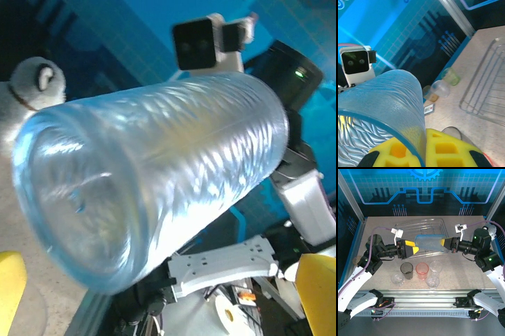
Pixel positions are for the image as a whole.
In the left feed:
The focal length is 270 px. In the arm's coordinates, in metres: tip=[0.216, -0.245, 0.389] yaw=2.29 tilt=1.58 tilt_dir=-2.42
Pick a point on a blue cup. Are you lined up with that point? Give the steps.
Blue cup: pixel (156, 161)
Spot straight below the gripper: (158, 268)
Offset right in the picture ≈ -0.025 m
Offset up in the picture ≈ 0.011 m
Picture right, in the arm's axes = (cos(yaw), sin(yaw)) = (cos(2.29), sin(2.29)) = (-0.659, 0.752)
Picture up, in the arm's axes = (-sin(yaw), cos(yaw)) = (-0.752, -0.659)
Move = offset right * picture right + offset up * picture up = -0.025 * (-0.659, 0.752) + 0.011 * (-0.752, -0.659) = (0.008, -0.026) m
New position = tip + move = (0.216, -0.245) + (0.008, -0.026) = (0.224, -0.271) m
Distance to move = sqrt(0.008^2 + (-0.026)^2) = 0.027 m
Lined up (within 0.02 m)? 0.027 >= 0.02, so no
